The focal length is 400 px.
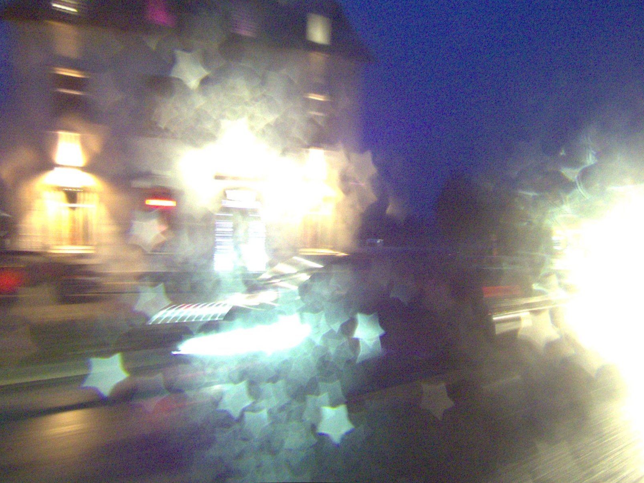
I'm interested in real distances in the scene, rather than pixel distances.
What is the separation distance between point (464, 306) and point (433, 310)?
0.53m

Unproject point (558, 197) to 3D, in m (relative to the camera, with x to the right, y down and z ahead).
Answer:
(39.90, -7.09, 68.98)

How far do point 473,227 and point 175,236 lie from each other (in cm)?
3149

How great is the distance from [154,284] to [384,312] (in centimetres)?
1322

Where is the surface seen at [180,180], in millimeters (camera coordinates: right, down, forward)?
(-5470, -2256, 15059)

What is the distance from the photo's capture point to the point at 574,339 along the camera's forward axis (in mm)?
6552

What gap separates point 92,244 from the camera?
47.2 feet

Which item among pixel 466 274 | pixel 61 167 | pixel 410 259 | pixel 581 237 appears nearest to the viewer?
pixel 410 259

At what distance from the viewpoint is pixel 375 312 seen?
3.78m

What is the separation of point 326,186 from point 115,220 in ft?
27.3

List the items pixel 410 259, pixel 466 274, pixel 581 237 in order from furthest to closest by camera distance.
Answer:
1. pixel 581 237
2. pixel 466 274
3. pixel 410 259

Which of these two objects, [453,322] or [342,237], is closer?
[453,322]

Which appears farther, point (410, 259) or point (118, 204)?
point (118, 204)

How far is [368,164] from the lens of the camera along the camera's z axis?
1663cm

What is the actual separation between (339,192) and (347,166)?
1156mm

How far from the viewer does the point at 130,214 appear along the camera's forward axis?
578 inches

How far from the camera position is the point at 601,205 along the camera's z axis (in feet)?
178

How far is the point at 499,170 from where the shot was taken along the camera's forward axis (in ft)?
123

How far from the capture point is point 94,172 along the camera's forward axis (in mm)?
14282

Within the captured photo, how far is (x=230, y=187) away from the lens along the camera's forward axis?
50.8ft

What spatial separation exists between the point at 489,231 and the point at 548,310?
93.7 ft

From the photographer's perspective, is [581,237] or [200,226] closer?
[200,226]

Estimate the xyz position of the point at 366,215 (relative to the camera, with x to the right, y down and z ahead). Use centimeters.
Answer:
(186, -103, 1690)
